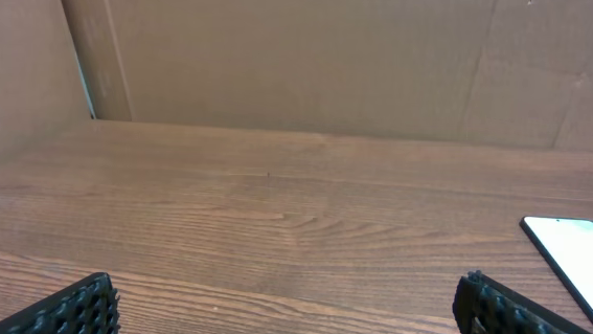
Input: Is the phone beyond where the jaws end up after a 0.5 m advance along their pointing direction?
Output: no
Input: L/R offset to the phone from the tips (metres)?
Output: right by 0.295 m
